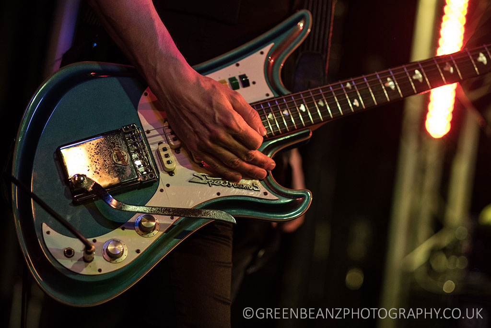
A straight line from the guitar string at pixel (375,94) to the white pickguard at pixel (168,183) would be 334 mm long.
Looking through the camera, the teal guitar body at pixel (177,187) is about 674 mm away.
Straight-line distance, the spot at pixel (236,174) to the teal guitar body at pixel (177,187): 79 mm.
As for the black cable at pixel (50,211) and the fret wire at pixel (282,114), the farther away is the fret wire.
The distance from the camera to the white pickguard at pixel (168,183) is 673 mm.
